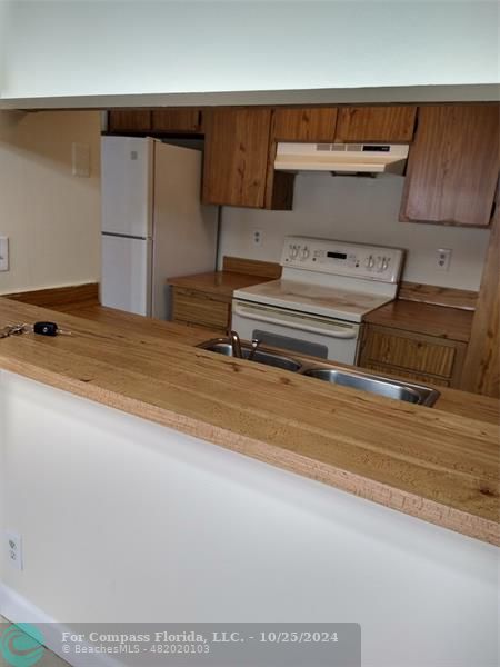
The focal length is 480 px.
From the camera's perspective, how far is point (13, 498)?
1.45 metres

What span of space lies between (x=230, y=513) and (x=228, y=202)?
2.52m

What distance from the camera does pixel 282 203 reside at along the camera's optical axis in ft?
10.7

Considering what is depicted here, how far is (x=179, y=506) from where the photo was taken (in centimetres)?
113

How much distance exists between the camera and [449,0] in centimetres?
80

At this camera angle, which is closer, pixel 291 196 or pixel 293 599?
pixel 293 599

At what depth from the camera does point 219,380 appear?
1059 millimetres

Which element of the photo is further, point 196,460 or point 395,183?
point 395,183

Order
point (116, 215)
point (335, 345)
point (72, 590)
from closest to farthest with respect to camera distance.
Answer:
point (72, 590) → point (335, 345) → point (116, 215)

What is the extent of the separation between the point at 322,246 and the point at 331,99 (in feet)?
7.49

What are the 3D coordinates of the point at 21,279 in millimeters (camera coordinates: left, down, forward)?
(837, -198, 1767)

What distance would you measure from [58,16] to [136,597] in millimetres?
1530

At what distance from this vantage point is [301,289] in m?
3.04

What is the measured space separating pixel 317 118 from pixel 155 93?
72.9 inches

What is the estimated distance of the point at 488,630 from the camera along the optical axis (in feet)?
2.72

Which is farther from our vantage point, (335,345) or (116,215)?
(116,215)

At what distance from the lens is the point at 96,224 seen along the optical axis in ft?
6.53

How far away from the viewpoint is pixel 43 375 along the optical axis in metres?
1.05

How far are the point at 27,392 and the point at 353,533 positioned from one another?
92cm

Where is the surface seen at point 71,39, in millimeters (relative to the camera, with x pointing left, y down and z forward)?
(460, -757, 1242)

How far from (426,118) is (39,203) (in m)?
1.94

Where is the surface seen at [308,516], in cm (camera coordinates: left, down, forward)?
(-12, 36, 96)

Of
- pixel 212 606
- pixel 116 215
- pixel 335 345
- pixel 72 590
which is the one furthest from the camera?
pixel 116 215
